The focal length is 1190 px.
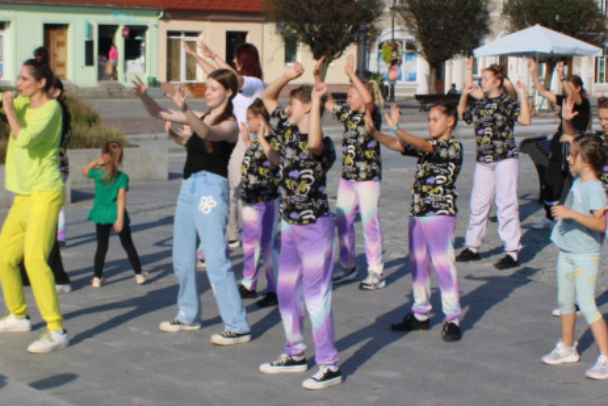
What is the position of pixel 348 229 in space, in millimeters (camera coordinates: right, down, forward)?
(376, 222, 10128)

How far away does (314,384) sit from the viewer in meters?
6.93

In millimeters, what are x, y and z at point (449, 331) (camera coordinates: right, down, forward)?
(991, 876, 8196)

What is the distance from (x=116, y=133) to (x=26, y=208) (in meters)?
11.5

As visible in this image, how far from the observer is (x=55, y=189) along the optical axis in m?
7.80

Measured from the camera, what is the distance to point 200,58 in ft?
31.2

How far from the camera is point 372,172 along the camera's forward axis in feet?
31.7

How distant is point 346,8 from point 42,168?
131ft

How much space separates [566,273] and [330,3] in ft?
131

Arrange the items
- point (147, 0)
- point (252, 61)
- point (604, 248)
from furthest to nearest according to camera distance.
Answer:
point (147, 0), point (604, 248), point (252, 61)

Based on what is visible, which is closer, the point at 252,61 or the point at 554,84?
the point at 252,61

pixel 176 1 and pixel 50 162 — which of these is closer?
pixel 50 162

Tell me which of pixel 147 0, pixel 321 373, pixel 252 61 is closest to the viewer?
pixel 321 373

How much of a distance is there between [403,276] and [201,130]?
3.60 metres

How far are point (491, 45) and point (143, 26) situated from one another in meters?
23.5

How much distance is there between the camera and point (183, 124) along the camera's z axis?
8.50 meters

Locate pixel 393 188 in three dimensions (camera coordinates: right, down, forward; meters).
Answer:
(1.29, -0.21, 17.31)

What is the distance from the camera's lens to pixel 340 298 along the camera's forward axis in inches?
383

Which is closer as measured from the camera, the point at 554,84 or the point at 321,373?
the point at 321,373

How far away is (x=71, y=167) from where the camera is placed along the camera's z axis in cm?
1701

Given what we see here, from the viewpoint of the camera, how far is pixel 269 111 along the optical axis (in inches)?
331

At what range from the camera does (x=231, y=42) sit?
166 ft

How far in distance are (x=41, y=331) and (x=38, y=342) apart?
0.60m
